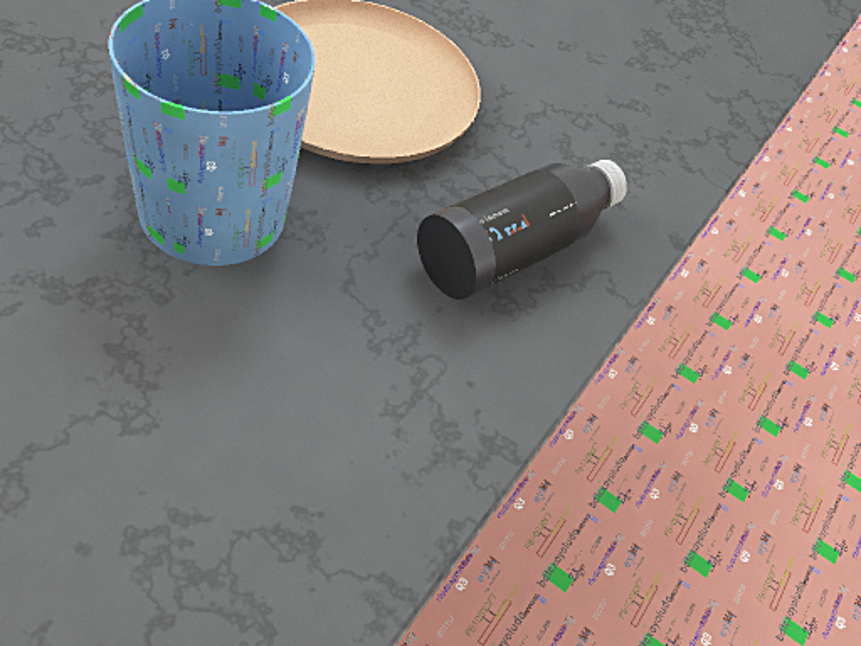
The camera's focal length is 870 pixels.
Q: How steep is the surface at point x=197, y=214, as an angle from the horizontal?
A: 86 deg
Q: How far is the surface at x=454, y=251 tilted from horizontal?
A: 90 deg
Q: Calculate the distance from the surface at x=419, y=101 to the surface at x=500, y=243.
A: 18 centimetres
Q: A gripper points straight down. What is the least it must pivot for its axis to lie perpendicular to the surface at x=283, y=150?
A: 86 deg
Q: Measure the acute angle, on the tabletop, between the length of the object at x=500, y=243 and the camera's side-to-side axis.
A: 38 deg
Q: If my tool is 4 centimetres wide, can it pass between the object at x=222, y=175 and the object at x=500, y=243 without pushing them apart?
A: Yes
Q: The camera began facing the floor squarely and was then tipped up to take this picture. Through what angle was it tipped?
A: 40 deg
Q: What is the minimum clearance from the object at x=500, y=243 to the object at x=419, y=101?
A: 6 centimetres
